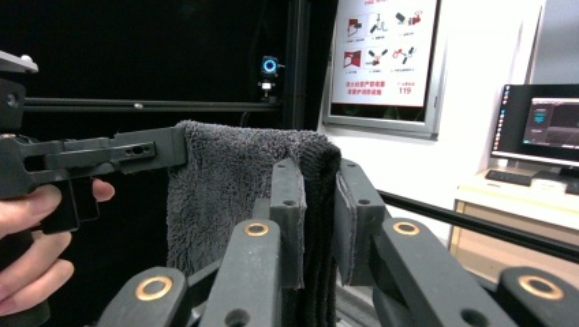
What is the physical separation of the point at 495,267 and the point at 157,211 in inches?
55.46

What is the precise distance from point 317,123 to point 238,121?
0.390 meters

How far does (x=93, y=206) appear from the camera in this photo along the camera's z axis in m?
0.193

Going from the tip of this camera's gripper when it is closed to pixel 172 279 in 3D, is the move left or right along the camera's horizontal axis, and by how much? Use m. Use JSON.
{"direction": "left", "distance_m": 0.032}

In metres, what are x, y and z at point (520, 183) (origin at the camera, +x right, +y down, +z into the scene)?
(0.962, 0.079, 1.215)

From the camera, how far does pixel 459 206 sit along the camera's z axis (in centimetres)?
122.8

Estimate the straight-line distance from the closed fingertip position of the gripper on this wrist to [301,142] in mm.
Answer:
17

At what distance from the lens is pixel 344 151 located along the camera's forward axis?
1584mm

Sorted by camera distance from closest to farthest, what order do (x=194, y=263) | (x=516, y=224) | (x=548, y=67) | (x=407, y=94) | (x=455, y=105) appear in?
(x=194, y=263) → (x=516, y=224) → (x=455, y=105) → (x=407, y=94) → (x=548, y=67)

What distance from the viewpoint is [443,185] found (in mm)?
1250

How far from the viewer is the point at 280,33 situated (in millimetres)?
1423

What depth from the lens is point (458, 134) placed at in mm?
1196

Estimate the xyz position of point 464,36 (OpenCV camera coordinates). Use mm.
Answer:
(687, -500, 1143)

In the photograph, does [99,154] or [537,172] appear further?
[537,172]

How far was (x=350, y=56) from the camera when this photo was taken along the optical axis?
1.459 metres

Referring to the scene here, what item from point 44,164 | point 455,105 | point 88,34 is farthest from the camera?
point 455,105

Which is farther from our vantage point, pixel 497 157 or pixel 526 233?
pixel 497 157

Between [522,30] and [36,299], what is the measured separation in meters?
2.010

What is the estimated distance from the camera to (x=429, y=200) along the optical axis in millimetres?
1295

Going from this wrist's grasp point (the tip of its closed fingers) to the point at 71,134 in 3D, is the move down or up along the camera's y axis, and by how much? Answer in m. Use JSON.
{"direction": "up", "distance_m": 0.105}

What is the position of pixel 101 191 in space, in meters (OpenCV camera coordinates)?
(-0.121, 0.018, 0.192)

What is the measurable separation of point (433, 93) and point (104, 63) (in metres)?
1.237

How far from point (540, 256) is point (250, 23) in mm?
1479

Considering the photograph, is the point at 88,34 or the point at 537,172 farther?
the point at 537,172

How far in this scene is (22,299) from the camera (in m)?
0.170

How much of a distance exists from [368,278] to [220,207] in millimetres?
108

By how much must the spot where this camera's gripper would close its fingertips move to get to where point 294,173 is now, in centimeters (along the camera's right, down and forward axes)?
(-0.7, -0.5, -1.4)
